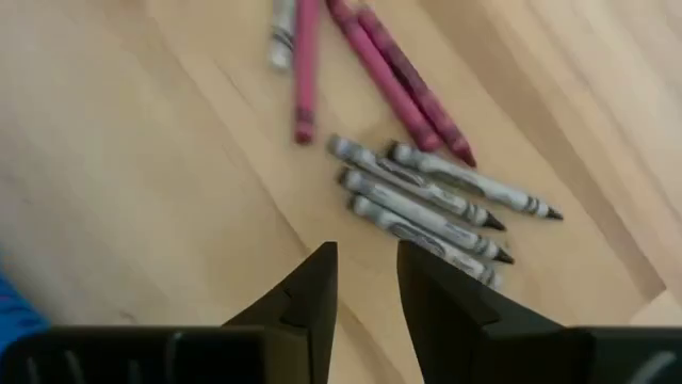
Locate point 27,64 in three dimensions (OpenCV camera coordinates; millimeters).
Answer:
(-136, -57, 150)

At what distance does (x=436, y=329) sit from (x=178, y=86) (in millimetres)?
146

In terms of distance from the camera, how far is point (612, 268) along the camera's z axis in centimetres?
17.1

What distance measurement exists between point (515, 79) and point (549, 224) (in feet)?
0.243

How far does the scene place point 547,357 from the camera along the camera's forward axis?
4.2cm

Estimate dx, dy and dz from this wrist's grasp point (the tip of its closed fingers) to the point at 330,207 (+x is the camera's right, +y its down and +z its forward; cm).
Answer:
(-1.4, -1.3, 5.0)

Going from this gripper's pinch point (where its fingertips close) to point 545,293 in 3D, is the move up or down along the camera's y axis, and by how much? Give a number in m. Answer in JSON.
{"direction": "down", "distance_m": 0.030}

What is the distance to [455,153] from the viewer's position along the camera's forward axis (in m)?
0.166

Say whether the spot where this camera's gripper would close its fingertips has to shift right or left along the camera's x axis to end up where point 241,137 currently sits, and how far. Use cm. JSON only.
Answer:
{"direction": "left", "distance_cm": 5.5}

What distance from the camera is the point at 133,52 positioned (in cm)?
15.5

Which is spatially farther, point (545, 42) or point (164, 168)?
point (545, 42)

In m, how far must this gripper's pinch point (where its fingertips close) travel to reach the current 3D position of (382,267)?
0.053

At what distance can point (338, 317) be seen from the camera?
0.156 metres

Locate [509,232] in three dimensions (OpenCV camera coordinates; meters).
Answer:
(0.083, 0.018, 0.167)

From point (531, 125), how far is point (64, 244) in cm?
22.2

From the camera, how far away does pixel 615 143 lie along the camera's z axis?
0.176 meters

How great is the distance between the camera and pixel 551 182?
0.171 meters

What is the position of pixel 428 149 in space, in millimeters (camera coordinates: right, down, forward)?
(42, -21, 162)

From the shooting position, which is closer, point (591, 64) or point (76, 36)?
point (76, 36)

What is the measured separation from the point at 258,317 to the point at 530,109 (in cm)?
17.0

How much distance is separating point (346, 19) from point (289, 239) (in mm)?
104

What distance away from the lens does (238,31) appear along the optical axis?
160 mm

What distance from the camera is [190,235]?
5.98 inches

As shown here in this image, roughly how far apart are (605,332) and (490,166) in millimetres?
143
